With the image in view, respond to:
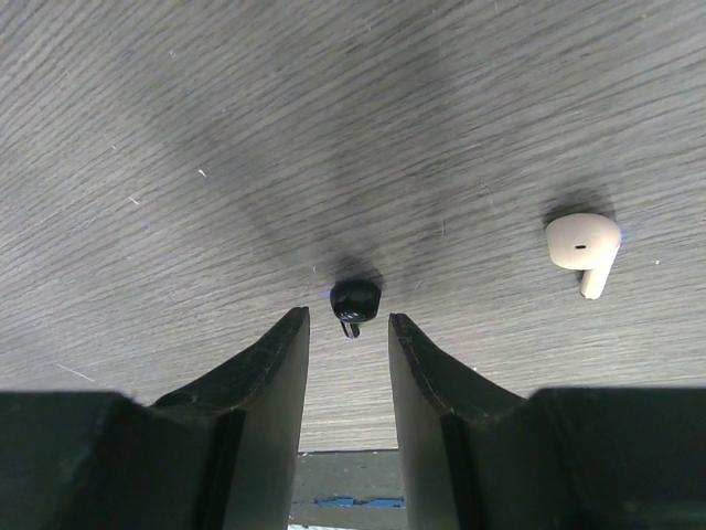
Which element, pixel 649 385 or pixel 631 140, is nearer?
pixel 631 140

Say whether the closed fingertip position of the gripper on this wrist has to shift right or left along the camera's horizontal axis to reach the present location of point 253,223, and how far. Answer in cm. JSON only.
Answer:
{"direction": "left", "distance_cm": 3.2}

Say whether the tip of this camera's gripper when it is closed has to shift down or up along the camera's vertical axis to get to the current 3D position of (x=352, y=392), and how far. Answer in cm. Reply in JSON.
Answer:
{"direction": "down", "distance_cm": 4.3}

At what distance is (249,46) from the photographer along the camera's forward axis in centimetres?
10.8

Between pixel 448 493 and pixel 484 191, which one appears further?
pixel 484 191

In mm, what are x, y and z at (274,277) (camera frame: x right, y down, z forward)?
(-30, 5, 163)

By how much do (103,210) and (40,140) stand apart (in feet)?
0.097

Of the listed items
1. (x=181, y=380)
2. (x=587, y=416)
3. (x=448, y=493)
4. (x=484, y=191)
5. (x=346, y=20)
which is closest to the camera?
(x=587, y=416)

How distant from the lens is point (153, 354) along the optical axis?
226 millimetres

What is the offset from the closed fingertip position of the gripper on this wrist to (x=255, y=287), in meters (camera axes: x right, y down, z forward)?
(-0.036, -0.009, 0.021)

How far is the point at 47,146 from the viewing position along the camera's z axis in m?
0.146

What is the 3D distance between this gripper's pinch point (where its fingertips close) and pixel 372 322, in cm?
2.1

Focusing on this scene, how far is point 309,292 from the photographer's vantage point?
0.538ft

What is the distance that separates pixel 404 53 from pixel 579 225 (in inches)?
2.43

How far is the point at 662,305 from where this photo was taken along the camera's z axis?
0.131 m

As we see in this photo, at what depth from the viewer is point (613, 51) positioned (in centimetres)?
9.1

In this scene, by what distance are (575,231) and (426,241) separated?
0.042 m

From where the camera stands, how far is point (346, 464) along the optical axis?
25.5 centimetres

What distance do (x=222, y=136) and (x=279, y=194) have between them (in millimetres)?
24

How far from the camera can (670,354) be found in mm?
143

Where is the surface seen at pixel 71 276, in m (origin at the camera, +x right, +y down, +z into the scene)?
(-0.129, 0.005, 0.195)

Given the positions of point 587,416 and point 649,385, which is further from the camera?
point 649,385

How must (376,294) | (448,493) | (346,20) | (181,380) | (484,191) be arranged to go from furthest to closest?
(181,380), (376,294), (484,191), (346,20), (448,493)

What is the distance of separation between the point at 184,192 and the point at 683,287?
0.518ft

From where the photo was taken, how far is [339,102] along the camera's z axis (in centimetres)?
11.2

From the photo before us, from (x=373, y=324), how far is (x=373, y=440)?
9.5 cm

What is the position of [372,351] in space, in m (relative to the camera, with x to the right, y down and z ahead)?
(0.007, 0.036, 0.179)
